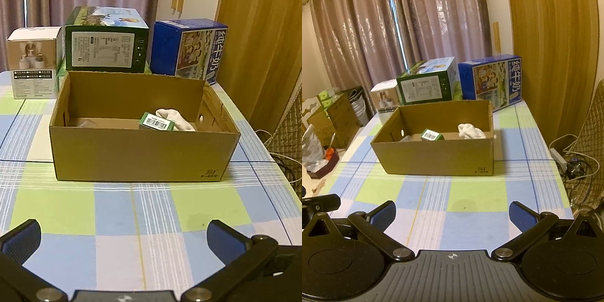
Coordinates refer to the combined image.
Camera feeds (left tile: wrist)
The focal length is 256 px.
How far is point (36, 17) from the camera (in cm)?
134.2
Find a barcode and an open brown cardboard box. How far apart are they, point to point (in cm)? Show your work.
Barcode: at (157, 122), depth ≈ 43.2 cm
Open brown cardboard box: at (145, 155), depth ≈ 44.7 cm
Difference in the image plane ≈ 5.9 cm
Depth difference = 44.7 − 43.2 = 1.5 cm
Straight-line distance = √(difference in the image plane² + depth difference²) = √(5.9² + 1.5²) = 6.1 cm
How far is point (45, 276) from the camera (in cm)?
33.9
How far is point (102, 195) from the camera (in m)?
0.468
